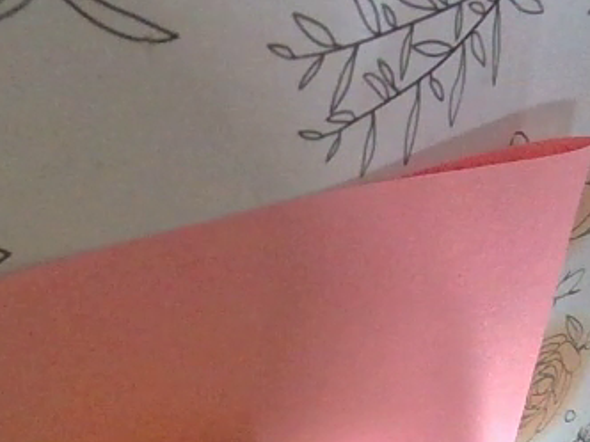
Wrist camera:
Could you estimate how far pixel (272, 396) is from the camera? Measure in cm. I'd estimate 8.8 cm.
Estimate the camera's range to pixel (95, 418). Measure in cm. Somewhere near 7.2 cm.
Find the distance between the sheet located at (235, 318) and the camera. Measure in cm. Roughly 7.9 cm.
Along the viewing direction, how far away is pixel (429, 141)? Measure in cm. That's 8.8 cm.
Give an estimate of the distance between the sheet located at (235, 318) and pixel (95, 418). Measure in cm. I get 1.9 cm.
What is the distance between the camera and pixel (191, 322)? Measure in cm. That's 7.5 cm.
